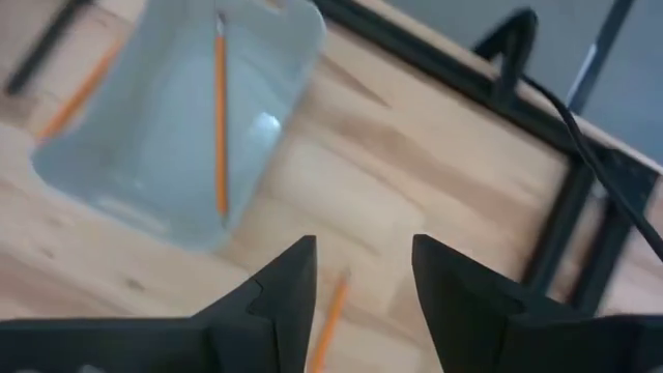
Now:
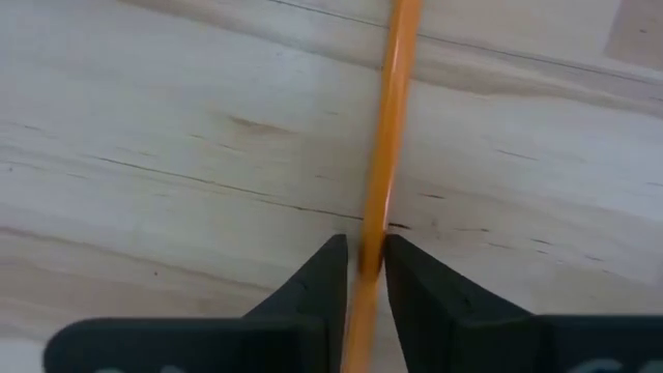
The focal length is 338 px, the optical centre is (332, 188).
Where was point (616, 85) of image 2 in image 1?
[383, 328]
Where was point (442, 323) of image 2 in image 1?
on the gripper
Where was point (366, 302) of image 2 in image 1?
out of view
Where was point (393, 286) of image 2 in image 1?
on the gripper
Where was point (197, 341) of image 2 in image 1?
on the gripper
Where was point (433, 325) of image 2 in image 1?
on the gripper
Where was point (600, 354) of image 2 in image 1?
on the gripper
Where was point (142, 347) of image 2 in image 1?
on the gripper
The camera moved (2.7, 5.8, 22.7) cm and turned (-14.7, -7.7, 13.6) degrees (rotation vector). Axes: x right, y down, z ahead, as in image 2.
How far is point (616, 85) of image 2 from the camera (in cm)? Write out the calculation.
Match in image 1: (383, 328)
Lens distortion: small
Corrected for the turn = (383, 328) rotated by (14.7, 7.7, -13.6) degrees = (447, 218)
Parallax in x = 447 - 616 = -169 px
Pixels from centre = 447 - 332 = 115 px
Depth = (focal length · move right - pixels from centre · move ahead) / parallax = (338 · 2.7 - 115 · 22.7) / (-169) = (912.6 - 2610.5) / (-169) = -1697.9 / (-169) = 10.0 cm
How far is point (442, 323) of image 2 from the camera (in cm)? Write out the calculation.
Match in image 1: it moves with the camera, so can't triangulate
Depth ≈ 6.1 cm
